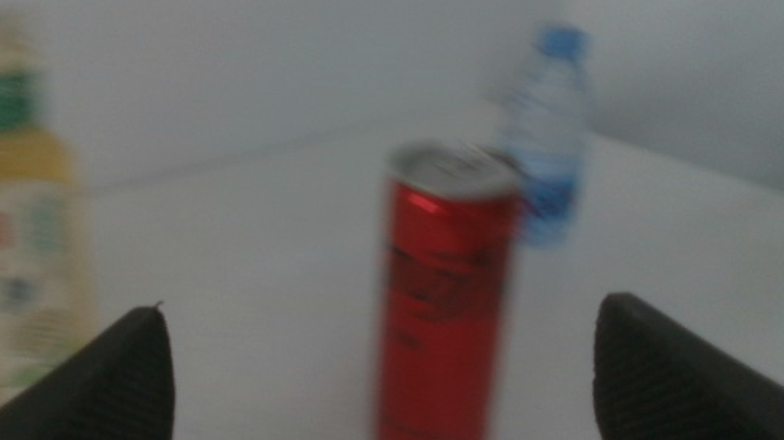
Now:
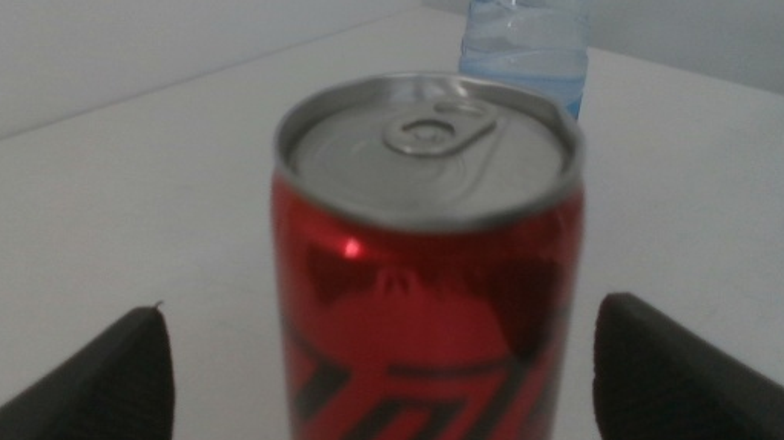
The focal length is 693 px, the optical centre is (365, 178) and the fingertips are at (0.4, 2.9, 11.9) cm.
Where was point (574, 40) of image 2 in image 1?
[576, 133]
